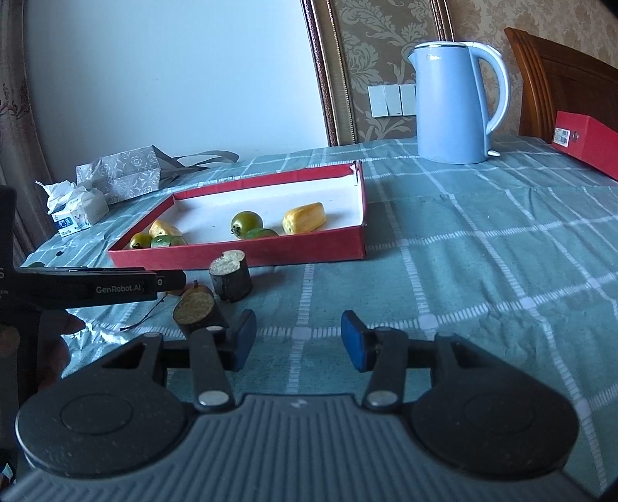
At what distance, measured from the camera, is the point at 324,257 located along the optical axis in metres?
0.261

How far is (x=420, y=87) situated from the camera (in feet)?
1.485

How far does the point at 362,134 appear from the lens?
741mm

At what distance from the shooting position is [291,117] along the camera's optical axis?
2.502ft

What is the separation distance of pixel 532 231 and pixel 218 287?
32.9 centimetres

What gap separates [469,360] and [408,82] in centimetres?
79.5

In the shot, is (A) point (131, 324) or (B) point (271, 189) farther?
(B) point (271, 189)

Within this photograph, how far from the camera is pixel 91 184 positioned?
0.602 metres

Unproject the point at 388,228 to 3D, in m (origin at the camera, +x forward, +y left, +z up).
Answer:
(0.300, -0.097, 0.018)

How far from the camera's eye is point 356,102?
27.49 inches

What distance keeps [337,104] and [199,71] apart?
1.425ft

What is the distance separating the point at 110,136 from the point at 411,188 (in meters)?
1.048

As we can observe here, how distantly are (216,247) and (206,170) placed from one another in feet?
1.713

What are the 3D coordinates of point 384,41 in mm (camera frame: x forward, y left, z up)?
(604, -232, 543)

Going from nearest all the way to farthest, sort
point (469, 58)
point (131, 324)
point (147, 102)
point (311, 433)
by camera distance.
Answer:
point (311, 433) → point (131, 324) → point (469, 58) → point (147, 102)

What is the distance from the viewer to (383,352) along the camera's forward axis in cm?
7.7

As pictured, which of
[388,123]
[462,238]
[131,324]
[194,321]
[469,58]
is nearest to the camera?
[194,321]

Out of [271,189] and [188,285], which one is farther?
[271,189]

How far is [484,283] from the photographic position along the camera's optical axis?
0.197m

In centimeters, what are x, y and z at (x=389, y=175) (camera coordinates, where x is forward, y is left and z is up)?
(43.7, -14.6, 11.1)

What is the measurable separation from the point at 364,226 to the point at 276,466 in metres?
0.219

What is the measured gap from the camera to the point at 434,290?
20.6 centimetres

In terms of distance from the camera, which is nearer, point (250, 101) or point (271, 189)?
point (271, 189)
